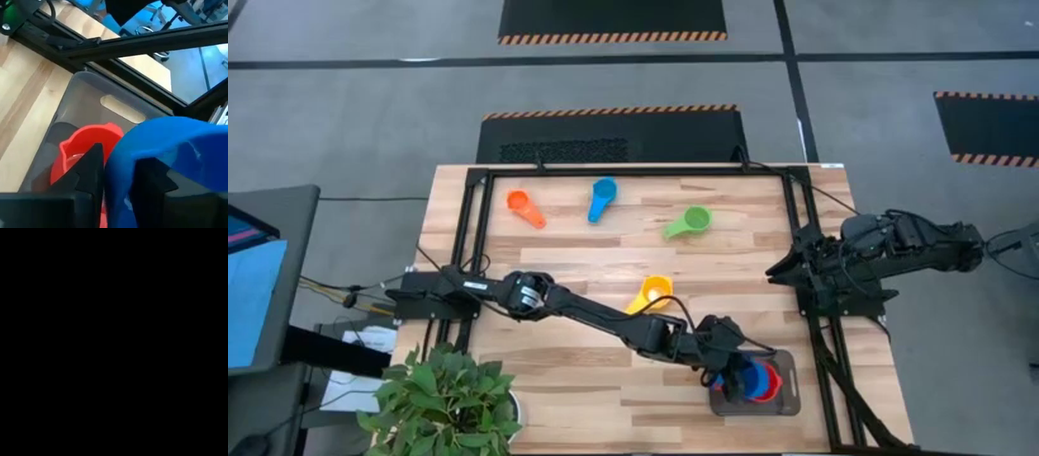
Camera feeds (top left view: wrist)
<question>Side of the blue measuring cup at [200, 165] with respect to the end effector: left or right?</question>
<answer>My answer: right.</answer>
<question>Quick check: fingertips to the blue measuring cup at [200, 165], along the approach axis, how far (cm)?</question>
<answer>0.7 cm.</answer>
